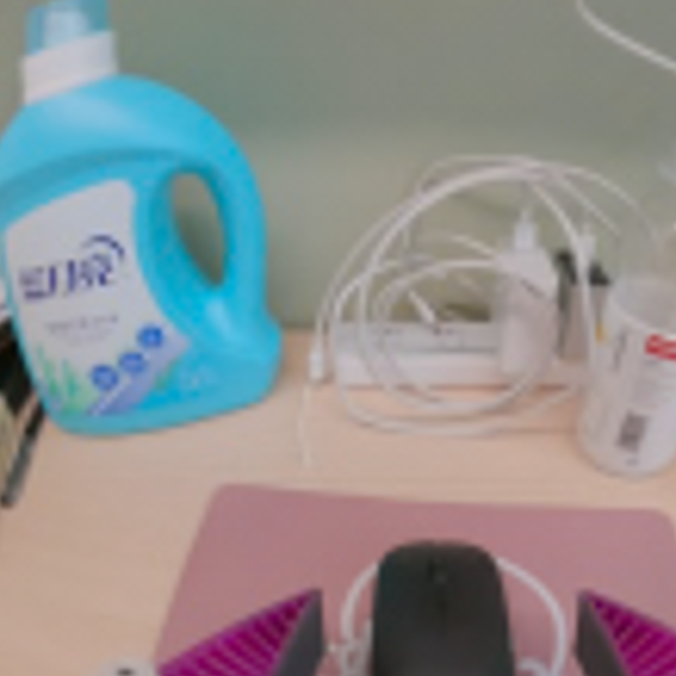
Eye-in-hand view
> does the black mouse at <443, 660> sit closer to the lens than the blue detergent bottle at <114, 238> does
yes
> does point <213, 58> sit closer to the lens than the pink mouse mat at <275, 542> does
no
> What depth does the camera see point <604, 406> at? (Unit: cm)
about 26.4 cm
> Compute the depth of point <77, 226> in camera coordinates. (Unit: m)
about 0.271 m
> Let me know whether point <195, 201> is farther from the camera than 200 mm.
yes
